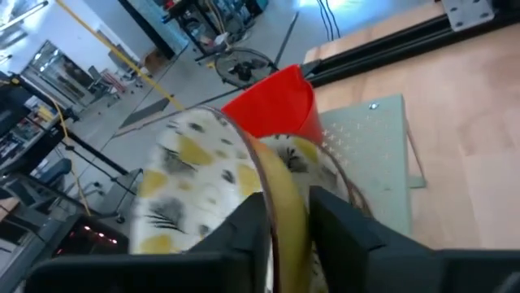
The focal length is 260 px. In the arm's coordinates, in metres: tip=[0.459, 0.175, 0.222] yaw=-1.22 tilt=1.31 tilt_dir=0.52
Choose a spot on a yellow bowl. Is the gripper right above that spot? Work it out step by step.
Yellow bowl: at (286, 213)
Going straight down, the gripper lands at: (286, 195)
Error right in the picture ≈ 0.006 m
Error up in the picture ≈ -0.021 m
Picture right, in the arm's axes = (cos(yaw), sin(yaw)) = (cos(-1.22), sin(-1.22)) = (0.344, -0.939)
Picture up, in the arm's axes = (-sin(yaw), cos(yaw)) = (0.939, 0.344)
Move = error right · picture right + error up · picture up = 0.006 · (0.344, -0.939) + (-0.021) · (0.939, 0.344) = (-0.018, -0.013) m
Target = tip + move = (0.459, 0.175) + (-0.018, -0.013) = (0.441, 0.162) m
Distance to move = √((-0.018)² + (-0.013)²) = 0.022 m
Lined up (within 0.02 m)? 0.022 ≥ 0.02, so no
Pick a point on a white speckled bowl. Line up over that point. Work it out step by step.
White speckled bowl: at (191, 183)
Going straight down, the gripper lands at: (286, 195)
Error right in the picture ≈ -0.057 m
Error up in the picture ≈ 0.033 m
Picture right, in the arm's axes = (cos(yaw), sin(yaw)) = (cos(-1.22), sin(-1.22)) = (0.344, -0.939)
Picture up, in the arm's axes = (-sin(yaw), cos(yaw)) = (0.939, 0.344)
Move = error right · picture right + error up · picture up = -0.057 · (0.344, -0.939) + 0.033 · (0.939, 0.344) = (0.011, 0.065) m
Target = tip + move = (0.459, 0.175) + (0.011, 0.065) = (0.470, 0.240) m
Distance to move = √(0.011² + 0.065²) = 0.066 m
Lined up to begin with (within 0.02 m)? 0.066 ≥ 0.02, so no
